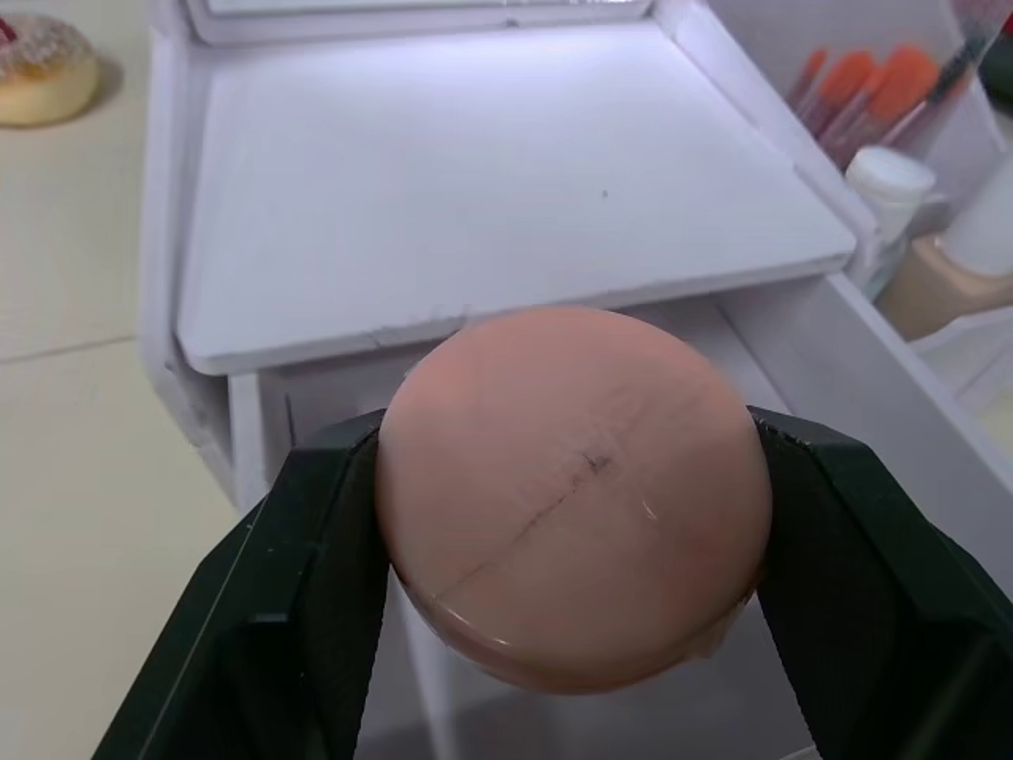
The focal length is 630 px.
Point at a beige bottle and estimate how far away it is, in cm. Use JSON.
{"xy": [955, 273], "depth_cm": 21.7}
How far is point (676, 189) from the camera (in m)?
0.160
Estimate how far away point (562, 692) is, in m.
0.077
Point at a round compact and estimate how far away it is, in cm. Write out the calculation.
Position in the image: (575, 486)
Edge pixels: (518, 314), (631, 681)
Size in pixels = √((631 − 518)² + (681 − 314)²) = 384 px
True size ≈ 5.6 cm
Distance from the camera = focal length × true size / size in pixels = 630 × 5.6 / 384 = 9.2 cm
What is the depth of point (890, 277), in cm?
22.5
